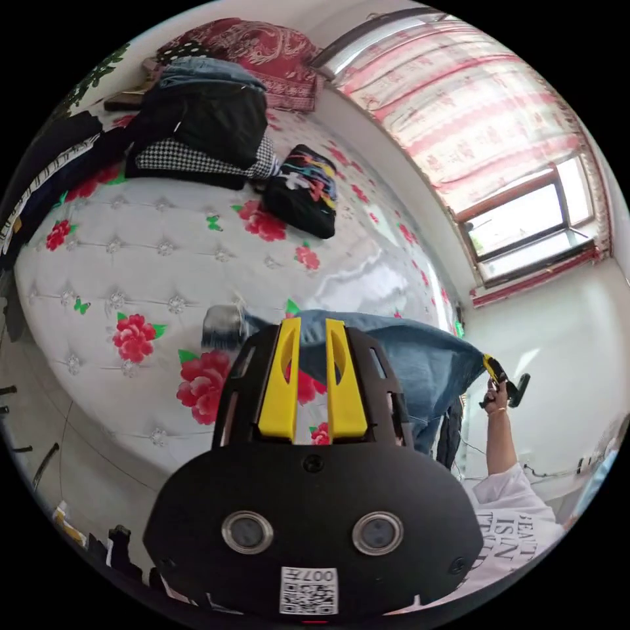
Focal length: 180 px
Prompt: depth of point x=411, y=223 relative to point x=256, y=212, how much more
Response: 114.9 cm

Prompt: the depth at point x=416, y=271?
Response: 125.6 cm

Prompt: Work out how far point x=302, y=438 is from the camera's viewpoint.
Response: 38.8 cm

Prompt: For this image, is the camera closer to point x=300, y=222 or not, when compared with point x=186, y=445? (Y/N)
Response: N

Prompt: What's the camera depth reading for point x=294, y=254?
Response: 53.9 cm

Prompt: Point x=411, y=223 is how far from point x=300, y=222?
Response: 166.3 cm

